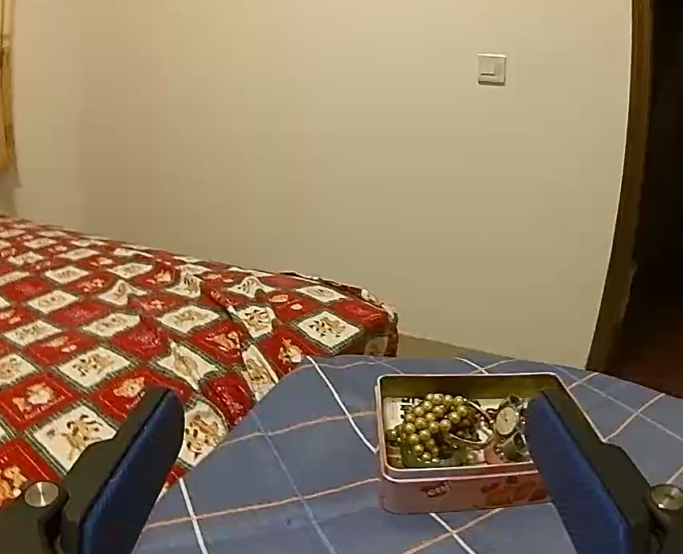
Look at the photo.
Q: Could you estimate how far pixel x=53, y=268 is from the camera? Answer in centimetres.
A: That's 90.5 centimetres.
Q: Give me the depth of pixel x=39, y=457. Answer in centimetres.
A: About 38.3 centimetres.
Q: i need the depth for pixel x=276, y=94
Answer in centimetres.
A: The camera is 171.5 centimetres from pixel x=276, y=94.
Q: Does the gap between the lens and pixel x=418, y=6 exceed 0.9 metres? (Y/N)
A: Y
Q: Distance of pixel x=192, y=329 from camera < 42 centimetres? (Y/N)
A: N
